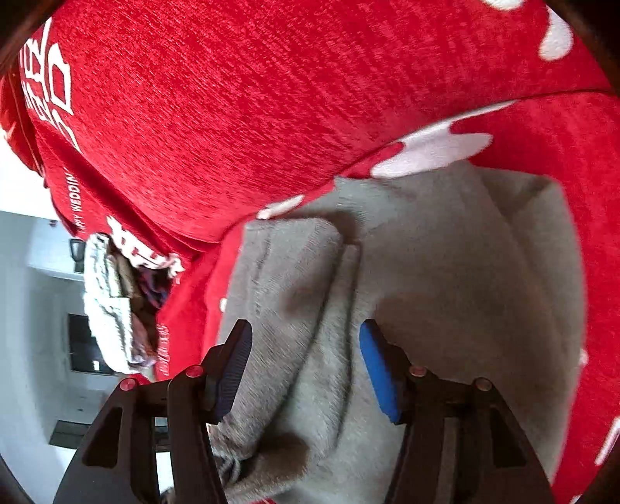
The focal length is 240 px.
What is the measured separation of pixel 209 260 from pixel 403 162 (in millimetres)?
467

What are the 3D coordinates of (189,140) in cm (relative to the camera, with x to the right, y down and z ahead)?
(-9.1, -9.8, 15.5)

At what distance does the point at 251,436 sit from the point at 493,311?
153mm

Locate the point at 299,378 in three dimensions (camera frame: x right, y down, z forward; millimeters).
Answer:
(-3, 71, 135)

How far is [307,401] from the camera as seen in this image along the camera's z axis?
126 mm

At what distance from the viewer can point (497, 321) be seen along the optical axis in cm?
7.9

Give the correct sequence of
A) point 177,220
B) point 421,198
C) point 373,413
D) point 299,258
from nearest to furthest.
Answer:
point 373,413
point 421,198
point 299,258
point 177,220

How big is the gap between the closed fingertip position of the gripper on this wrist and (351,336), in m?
0.03

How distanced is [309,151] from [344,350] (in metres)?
0.14

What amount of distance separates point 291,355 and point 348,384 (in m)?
0.04

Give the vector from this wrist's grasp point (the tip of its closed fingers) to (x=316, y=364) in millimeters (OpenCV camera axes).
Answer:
(6, 23, 3)

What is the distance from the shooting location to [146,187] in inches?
9.08

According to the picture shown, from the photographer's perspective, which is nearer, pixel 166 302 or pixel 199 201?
pixel 199 201

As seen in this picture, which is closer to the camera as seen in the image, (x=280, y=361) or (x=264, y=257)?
(x=280, y=361)

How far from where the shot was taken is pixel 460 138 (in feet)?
0.42

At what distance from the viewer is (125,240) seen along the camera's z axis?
0.53 m

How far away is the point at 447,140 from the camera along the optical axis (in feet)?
0.44

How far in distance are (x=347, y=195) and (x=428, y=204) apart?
6.9 centimetres

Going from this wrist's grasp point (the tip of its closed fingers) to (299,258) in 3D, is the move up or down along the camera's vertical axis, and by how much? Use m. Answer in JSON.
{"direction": "up", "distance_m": 0.041}

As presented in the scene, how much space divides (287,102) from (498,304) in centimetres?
15.6

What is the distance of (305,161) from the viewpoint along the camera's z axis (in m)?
0.18

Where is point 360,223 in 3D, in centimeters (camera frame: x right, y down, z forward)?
(4.0, -2.9, 16.5)

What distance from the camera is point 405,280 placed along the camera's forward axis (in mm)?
121

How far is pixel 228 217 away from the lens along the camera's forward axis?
31.2cm

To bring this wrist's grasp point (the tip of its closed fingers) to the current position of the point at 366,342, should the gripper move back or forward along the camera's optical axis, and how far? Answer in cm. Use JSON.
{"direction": "back", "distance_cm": 2.4}

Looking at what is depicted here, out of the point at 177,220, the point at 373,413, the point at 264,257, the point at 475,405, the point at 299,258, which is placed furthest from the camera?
the point at 177,220

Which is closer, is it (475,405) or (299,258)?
(475,405)
